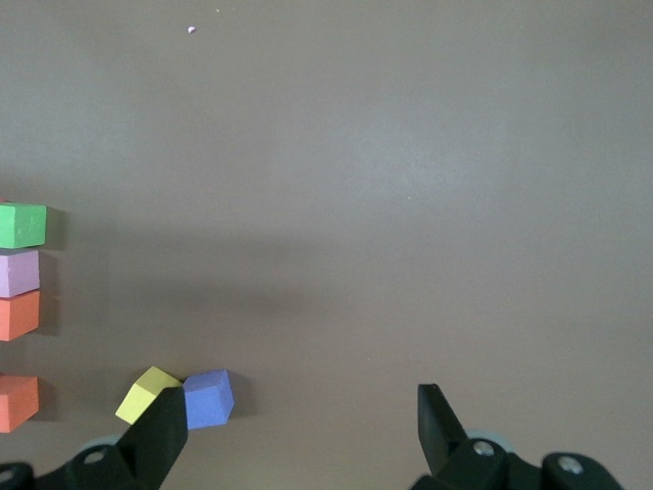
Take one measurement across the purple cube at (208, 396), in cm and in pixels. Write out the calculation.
Real span ≈ 8.0 cm
Edge pixels: (205, 373), (212, 425)
Apparent span = sqrt((212 - 205)^2 + (425 - 373)^2) = 52 px
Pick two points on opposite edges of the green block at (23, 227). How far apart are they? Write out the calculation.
Real span ≈ 6.2 cm
Edge pixels: (23, 204), (23, 247)
Apparent span = 247 - 204 = 43 px
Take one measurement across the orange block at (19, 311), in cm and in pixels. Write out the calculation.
Real span ≈ 6.0 cm
Edge pixels: (19, 295), (19, 335)
Apparent span = 335 - 295 = 40 px
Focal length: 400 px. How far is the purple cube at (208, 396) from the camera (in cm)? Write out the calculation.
Depth = focal length * real span / apparent span = 400 * 8.0 / 52 = 61.5 cm
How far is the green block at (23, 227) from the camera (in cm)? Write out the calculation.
Depth = focal length * real span / apparent span = 400 * 6.2 / 43 = 57.7 cm
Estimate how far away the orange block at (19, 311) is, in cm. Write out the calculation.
Depth = focal length * real span / apparent span = 400 * 6.0 / 40 = 60.0 cm
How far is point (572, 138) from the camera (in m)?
0.570
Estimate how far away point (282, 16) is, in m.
0.553
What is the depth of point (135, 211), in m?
0.592
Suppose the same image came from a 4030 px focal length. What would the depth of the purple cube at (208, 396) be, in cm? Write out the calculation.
Depth = focal length * real span / apparent span = 4030 * 8.0 / 52 = 620.0 cm
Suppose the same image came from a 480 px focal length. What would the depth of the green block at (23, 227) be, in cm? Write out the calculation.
Depth = focal length * real span / apparent span = 480 * 6.2 / 43 = 69.2 cm
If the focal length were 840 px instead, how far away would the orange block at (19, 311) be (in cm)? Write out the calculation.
Depth = focal length * real span / apparent span = 840 * 6.0 / 40 = 126.0 cm
